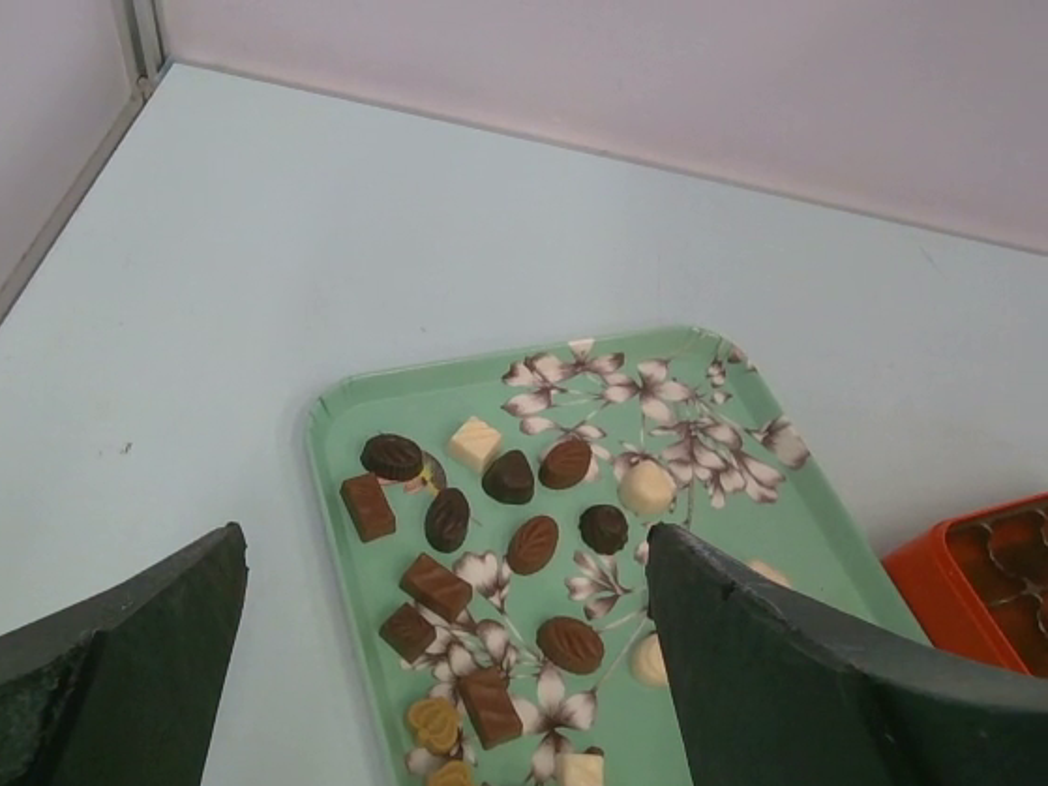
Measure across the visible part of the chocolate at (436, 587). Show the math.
Physical span ≈ 3.6 cm
Opposite edges: (407, 568), (465, 607)
Apparent span = sqrt((465 - 407)^2 + (607 - 568)^2) = 70 px
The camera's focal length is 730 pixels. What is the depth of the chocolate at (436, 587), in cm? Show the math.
Depth = focal length * physical span / apparent span = 730 * 3.6 / 70 = 37.5 cm
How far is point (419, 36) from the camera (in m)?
0.600
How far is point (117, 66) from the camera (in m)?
0.603
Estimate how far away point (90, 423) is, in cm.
41.8
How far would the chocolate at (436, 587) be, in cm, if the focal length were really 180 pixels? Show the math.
Depth = focal length * physical span / apparent span = 180 * 3.6 / 70 = 9.3 cm
